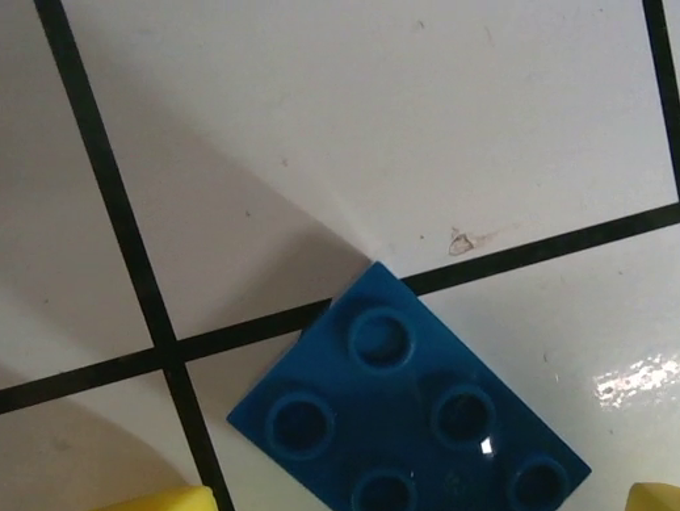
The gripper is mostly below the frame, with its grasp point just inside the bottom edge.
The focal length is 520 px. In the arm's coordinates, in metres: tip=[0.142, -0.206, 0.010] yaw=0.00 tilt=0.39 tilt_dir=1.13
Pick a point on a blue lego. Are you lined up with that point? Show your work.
Blue lego: at (412, 449)
Spot straight below the gripper: (418, 507)
Offset right in the image: about -0.002 m
Offset up in the image: about 0.012 m
Image right, in the arm's axes = (cos(yaw), sin(yaw)) = (cos(0.00), sin(0.00)) = (1.000, 0.000)
Image up, in the arm's axes = (-sin(yaw), cos(yaw)) = (0.000, 1.000)
Move = offset right * image right + offset up * image up = -0.002 * (1.000, 0.000) + 0.012 * (0.000, 1.000) = (-0.002, 0.012) m
Target = tip + move = (0.142, -0.206) + (-0.002, 0.012) = (0.140, -0.194) m
Length of the move = sqrt((-0.002)^2 + 0.012^2) = 0.012 m
Lined up (within 0.02 m)? 0.012 < 0.02, so yes
